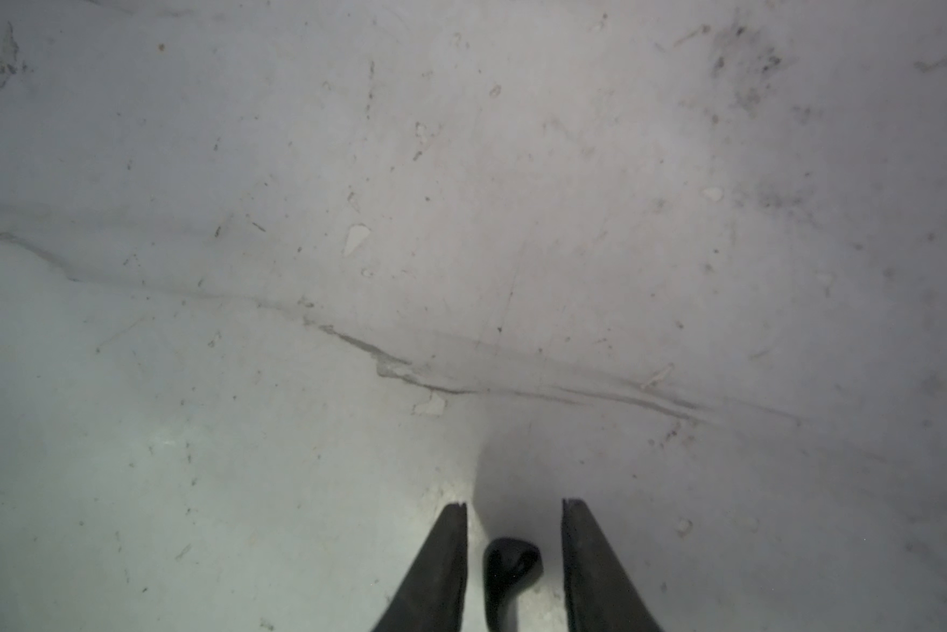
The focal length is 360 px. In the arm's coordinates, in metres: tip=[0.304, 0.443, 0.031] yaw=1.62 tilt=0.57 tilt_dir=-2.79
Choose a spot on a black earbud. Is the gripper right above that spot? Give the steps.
Black earbud: pixel (511, 565)
Where the gripper would land: (519, 506)
Gap right in the image: about -0.002 m
Gap up in the image: about -0.016 m
Image right, in the arm's axes = (cos(yaw), sin(yaw)) = (cos(1.62), sin(1.62)) = (-0.049, 0.999)
Image up, in the arm's axes = (-sin(yaw), cos(yaw)) = (-0.999, -0.049)
Move = gap right * image right + gap up * image up = -0.002 * (-0.049, 0.999) + (-0.016) * (-0.999, -0.049) = (0.016, -0.001) m
Target = tip + move = (0.304, 0.443) + (0.016, -0.001) = (0.320, 0.442) m
Length of the move = sqrt(0.016^2 + (-0.001)^2) = 0.016 m
Lined up (within 0.02 m)? 0.016 < 0.02, so yes
